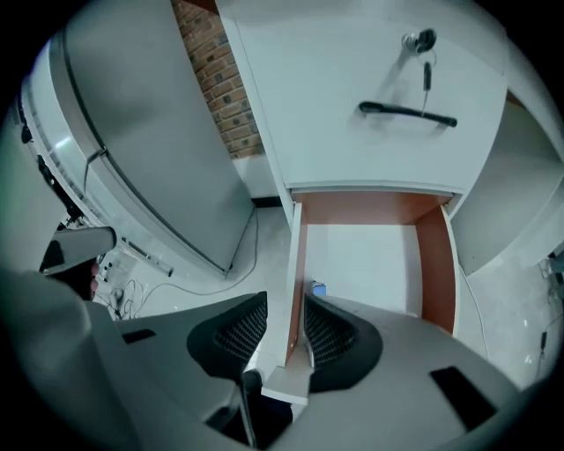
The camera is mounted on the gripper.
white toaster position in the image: No white toaster visible
measured depth of the drawer seen at (363, 258): 10 inches
camera range to the point at (269, 166): 29 inches
depth to the point at (289, 136): 6 inches
